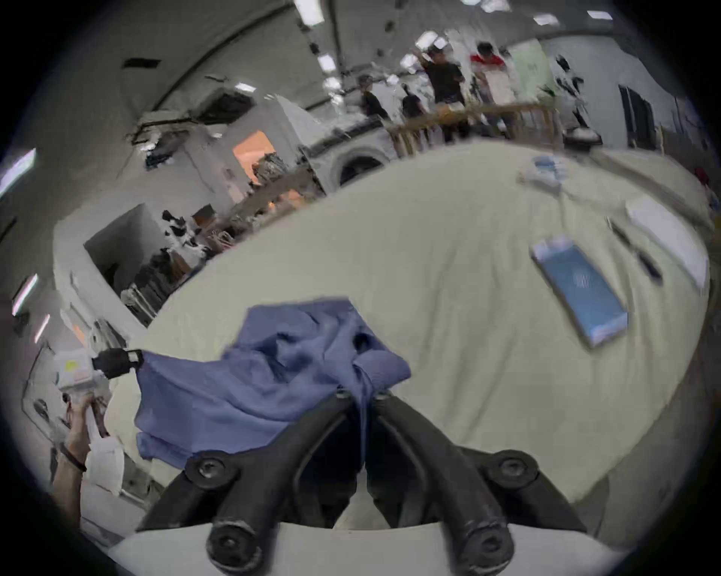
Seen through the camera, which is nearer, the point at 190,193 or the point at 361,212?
the point at 361,212

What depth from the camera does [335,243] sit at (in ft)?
1.60

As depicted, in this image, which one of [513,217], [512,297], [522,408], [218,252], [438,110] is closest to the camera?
[522,408]

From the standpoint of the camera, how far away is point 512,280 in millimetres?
217

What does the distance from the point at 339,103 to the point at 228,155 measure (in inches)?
166.56

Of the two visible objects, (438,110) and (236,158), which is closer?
(438,110)

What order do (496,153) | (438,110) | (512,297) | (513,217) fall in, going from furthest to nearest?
1. (438,110)
2. (496,153)
3. (513,217)
4. (512,297)

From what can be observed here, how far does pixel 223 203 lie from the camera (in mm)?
5074

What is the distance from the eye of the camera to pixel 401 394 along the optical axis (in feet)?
0.62

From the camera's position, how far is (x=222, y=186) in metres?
4.80

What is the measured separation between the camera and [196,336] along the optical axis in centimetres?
45.4

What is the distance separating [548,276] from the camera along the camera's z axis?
19.0 centimetres

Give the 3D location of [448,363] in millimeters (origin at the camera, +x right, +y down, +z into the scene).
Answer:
(87, 75, 191)

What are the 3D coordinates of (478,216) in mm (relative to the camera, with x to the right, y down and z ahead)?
(212, -129, 333)

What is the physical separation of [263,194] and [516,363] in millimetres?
1799

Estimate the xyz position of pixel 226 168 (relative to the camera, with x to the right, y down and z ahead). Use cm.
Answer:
(-399.2, -355.5, 488.2)

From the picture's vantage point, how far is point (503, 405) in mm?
139

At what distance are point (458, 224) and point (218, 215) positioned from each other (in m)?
6.47

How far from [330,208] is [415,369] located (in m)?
0.69

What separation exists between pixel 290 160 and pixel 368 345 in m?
6.63

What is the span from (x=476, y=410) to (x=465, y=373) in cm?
3.8

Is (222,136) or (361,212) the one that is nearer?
(361,212)

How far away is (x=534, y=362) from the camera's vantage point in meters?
0.15
